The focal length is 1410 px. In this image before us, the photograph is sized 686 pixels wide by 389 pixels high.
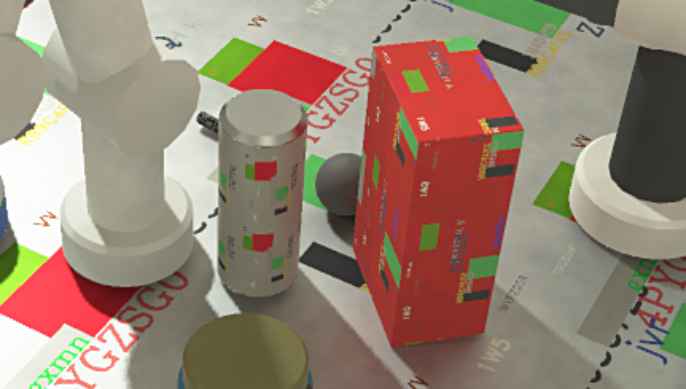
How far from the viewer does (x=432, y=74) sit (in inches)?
32.41

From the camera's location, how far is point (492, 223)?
32.84 inches

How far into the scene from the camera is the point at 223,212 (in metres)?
0.87

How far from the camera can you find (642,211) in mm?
946

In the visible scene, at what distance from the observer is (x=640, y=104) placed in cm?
91.7

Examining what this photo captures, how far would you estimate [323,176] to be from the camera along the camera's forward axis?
953mm

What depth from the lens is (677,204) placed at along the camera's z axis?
0.95 meters

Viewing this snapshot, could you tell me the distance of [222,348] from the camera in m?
0.72

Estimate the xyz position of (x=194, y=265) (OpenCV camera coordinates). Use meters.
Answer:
(-0.098, 0.047, 0.928)

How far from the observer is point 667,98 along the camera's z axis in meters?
0.90
